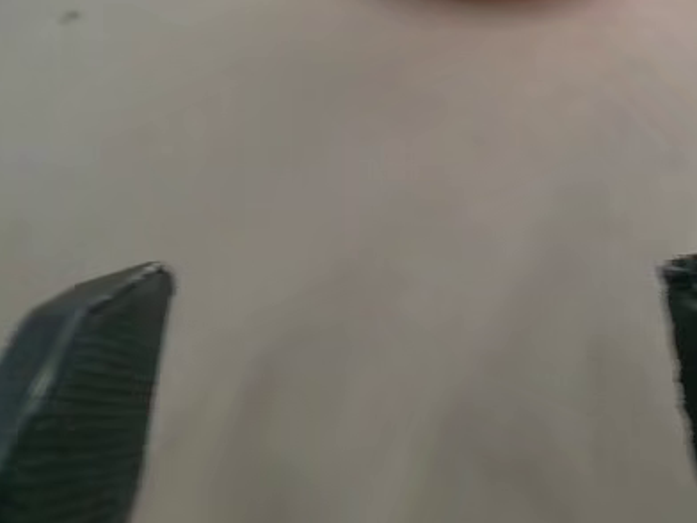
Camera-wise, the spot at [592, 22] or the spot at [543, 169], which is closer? The spot at [543, 169].
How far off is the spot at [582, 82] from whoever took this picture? 0.184 metres.
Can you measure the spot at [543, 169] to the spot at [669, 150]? 0.029 metres.
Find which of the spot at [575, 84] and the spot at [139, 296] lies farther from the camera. The spot at [575, 84].
